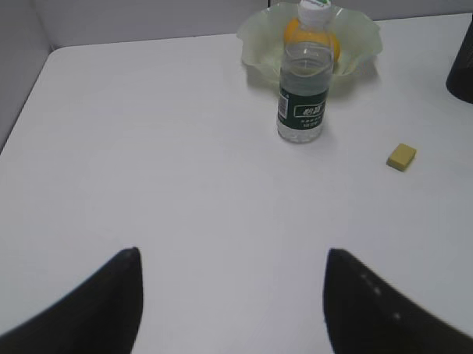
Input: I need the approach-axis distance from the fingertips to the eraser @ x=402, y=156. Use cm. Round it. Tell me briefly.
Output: To be level with the eraser @ x=402, y=156, the gripper must still advance 33 cm.
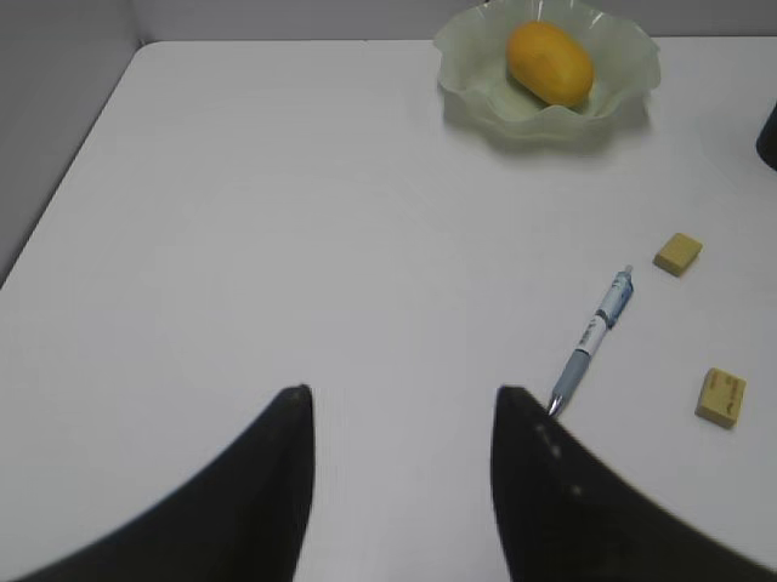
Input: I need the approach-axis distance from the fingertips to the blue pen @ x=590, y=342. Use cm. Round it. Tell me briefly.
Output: To be level with the blue pen @ x=590, y=342, the gripper must still advance 26 cm.
